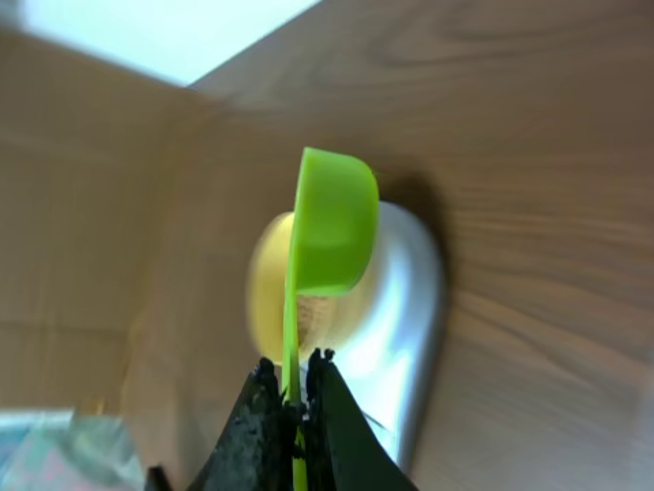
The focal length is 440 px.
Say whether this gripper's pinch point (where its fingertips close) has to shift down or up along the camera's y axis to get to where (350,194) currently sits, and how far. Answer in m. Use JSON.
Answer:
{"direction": "up", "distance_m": 0.048}

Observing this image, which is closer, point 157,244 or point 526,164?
point 526,164

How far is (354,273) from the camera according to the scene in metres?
0.123

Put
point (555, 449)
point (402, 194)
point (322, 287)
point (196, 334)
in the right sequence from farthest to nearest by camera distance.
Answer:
point (196, 334)
point (402, 194)
point (555, 449)
point (322, 287)

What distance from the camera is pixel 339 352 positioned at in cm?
34.3

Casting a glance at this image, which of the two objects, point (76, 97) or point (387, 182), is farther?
point (76, 97)

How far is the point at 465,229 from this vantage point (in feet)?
1.061

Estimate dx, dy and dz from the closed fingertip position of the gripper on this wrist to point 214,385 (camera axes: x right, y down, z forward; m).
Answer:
(-0.149, 0.162, 0.515)

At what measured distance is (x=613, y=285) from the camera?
24.4cm

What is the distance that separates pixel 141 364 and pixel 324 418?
0.982m

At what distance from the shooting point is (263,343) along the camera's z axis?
366 mm

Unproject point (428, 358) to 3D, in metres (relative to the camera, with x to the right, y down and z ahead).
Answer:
(0.071, 0.080, 0.324)

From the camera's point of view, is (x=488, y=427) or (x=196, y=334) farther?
(x=196, y=334)

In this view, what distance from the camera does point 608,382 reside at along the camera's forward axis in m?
0.238

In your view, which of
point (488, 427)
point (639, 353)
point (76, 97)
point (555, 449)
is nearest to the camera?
point (639, 353)

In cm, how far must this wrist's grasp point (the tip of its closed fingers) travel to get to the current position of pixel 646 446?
21.2

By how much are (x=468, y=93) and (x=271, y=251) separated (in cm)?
20.0

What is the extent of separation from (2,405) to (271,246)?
0.907 m

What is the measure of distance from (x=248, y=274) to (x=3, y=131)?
0.662m

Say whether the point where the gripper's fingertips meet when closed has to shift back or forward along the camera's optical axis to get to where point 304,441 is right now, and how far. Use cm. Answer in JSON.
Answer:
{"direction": "back", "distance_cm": 2.4}

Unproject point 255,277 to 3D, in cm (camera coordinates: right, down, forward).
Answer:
(-6.5, 2.9, 39.2)

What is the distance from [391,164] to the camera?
15.55 inches

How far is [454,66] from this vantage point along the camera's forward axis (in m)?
0.357

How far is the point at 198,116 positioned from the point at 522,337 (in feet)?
2.614

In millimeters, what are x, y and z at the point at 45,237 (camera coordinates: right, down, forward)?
(-612, -16, 900)

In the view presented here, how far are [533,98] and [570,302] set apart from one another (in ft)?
0.432

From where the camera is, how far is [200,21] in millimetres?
684
